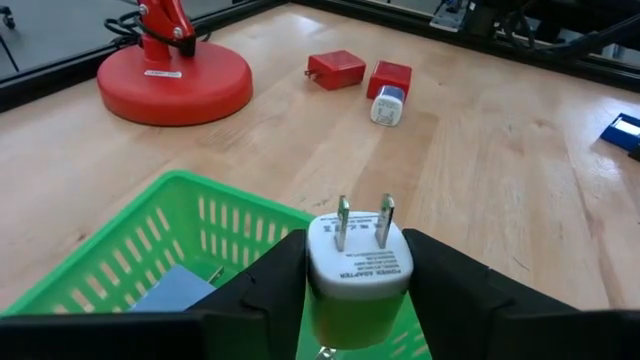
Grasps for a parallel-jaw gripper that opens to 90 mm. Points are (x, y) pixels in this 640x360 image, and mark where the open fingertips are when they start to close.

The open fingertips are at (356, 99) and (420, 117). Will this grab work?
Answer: Yes

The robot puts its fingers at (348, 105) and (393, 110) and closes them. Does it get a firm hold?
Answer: No

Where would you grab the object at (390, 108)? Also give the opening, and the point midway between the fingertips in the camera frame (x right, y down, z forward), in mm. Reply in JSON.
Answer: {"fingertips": [[364, 106], [408, 117]], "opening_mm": 48, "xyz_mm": [68, -76, 342]}

